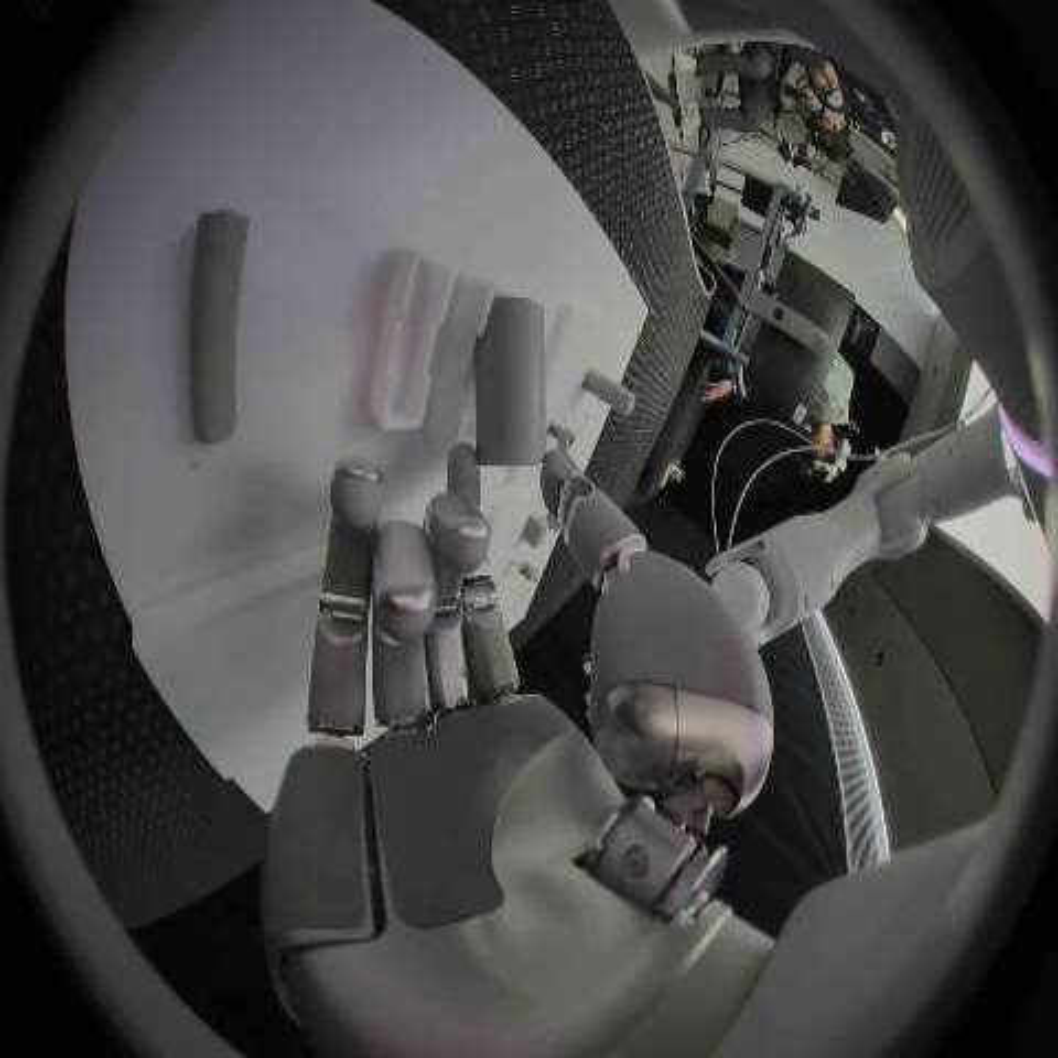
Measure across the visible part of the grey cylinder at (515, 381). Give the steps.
Actual size ≈ 2.9 cm
Endpoints: (477, 381), (545, 381)
Apparent size = 545 − 477 = 68 px
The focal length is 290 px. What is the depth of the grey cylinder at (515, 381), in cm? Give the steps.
Distance = focal length × actual size ÷ apparent size = 290 × 2.9 ÷ 68 = 12.4 cm
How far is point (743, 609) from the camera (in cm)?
27.4
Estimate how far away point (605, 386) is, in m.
0.213
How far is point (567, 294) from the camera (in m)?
0.166
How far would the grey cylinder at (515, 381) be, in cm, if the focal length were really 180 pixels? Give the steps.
Distance = focal length × actual size ÷ apparent size = 180 × 2.9 ÷ 68 = 7.7 cm
